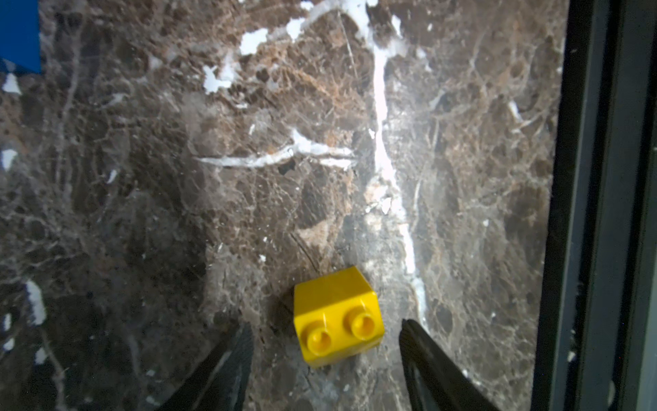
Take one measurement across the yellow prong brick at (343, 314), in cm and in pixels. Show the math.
Actual size ≈ 3.1 cm
Edge pixels: (295, 330), (378, 303)
Size in pixels = √((378 - 295)² + (330 - 303)²) = 87 px
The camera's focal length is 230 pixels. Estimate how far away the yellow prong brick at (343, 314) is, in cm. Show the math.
Depth = focal length × actual size / size in pixels = 230 × 3.1 / 87 = 8.2 cm
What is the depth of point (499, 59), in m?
0.117
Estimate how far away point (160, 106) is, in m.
0.101
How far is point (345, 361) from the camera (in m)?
0.116
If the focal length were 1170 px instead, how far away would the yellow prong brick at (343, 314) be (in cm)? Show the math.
Depth = focal length × actual size / size in pixels = 1170 × 3.1 / 87 = 41.7 cm
